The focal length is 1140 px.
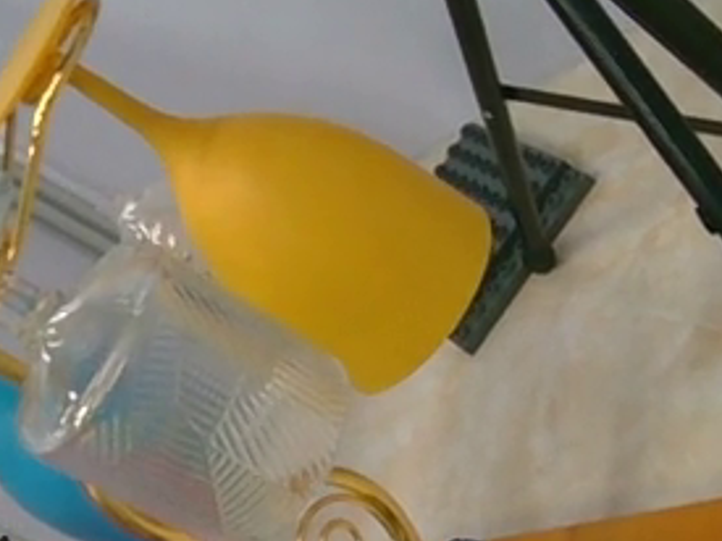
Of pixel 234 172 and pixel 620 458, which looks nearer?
pixel 234 172

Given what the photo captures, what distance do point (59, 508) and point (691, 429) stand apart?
0.967 feet

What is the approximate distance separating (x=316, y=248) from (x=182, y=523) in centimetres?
11.2

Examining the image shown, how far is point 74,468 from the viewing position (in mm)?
297

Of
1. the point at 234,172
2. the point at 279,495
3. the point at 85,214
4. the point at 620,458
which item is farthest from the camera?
the point at 85,214

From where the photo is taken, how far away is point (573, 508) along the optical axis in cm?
57.5

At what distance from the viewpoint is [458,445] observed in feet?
2.217

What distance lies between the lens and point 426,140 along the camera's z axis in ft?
2.932

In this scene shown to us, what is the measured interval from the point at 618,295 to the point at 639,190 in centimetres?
7.0

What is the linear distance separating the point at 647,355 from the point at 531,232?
0.363ft

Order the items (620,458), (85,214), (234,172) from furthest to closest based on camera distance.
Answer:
(85,214)
(620,458)
(234,172)

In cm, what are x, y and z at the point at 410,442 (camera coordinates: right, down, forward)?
(3.0, 10.9, 71.7)

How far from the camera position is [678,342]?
22.84 inches

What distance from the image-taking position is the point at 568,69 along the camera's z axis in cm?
79.3

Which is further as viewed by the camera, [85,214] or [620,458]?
[85,214]

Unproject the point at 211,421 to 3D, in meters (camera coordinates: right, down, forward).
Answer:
(-0.040, 0.040, 0.298)

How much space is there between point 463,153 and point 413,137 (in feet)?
0.311

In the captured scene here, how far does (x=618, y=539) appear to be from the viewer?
0.512 meters

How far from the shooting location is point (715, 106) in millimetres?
650

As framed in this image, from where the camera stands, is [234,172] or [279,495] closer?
[279,495]

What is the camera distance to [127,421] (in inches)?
11.38

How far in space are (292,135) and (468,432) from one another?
1.071 ft

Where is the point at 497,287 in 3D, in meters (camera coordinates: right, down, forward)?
(0.082, 0.012, 0.709)
